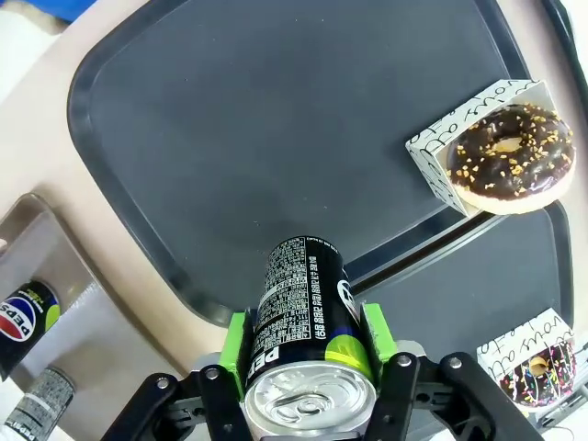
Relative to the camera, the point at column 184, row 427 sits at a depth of 10 cm.
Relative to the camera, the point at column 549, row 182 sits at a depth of 15 cm.
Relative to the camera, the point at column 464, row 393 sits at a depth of 8 cm.
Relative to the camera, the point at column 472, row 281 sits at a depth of 28 cm.
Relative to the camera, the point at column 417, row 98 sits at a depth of 22 cm.
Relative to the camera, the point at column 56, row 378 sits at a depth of 30 cm.
